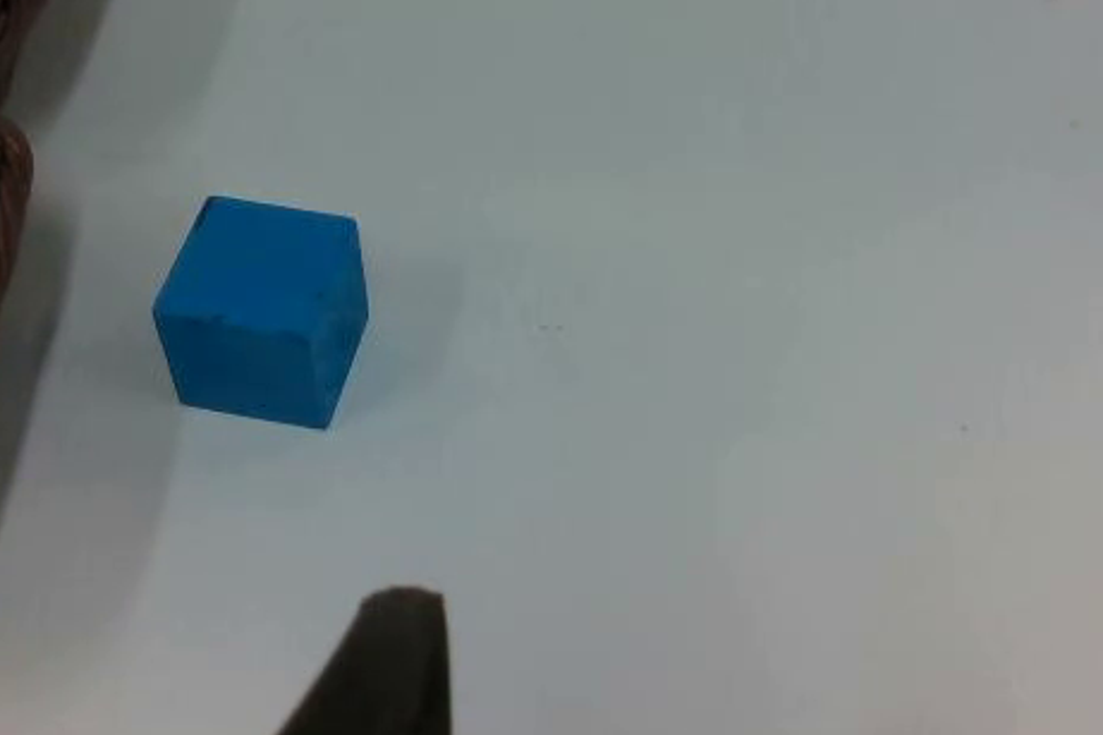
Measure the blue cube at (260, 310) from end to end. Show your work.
Physical span ≈ 6.8 cm
Endpoints: (243, 414), (279, 204)
Span in the image = √((279 − 243)² + (414 − 204)²) = 213 px
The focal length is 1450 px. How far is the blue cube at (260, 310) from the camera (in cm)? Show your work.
Depth = focal length × physical span ÷ span in the image = 1450 × 6.8 ÷ 213 = 46.3 cm
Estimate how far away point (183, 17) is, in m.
0.596
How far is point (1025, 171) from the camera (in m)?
0.537
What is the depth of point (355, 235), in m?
0.461
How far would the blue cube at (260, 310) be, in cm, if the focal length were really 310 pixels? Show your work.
Depth = focal length × physical span ÷ span in the image = 310 × 6.8 ÷ 213 = 9.9 cm
